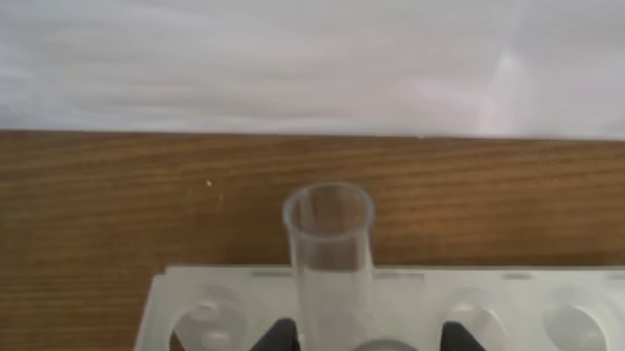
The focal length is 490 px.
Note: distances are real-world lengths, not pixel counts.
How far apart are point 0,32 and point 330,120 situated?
0.168 m

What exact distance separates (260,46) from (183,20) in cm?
3.8

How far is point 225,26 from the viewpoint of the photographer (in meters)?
0.244

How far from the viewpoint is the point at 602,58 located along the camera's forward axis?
24.2 centimetres

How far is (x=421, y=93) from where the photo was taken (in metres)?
0.266

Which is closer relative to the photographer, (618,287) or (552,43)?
(618,287)

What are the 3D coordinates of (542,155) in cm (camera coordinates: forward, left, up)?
(27.9, -13.6, 1.2)

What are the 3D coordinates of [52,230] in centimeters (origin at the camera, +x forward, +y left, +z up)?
(25.2, 12.5, -2.6)

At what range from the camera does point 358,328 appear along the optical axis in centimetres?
12.5

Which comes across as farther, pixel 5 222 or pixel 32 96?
pixel 32 96

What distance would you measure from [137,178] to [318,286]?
174 millimetres

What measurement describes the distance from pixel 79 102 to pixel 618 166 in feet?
1.016

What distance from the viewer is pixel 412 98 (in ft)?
0.879

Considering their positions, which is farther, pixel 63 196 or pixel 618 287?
pixel 63 196

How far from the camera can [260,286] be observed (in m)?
0.132

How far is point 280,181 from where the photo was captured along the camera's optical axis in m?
0.269

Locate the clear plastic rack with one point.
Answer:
(528,283)

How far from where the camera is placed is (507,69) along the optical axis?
0.251m
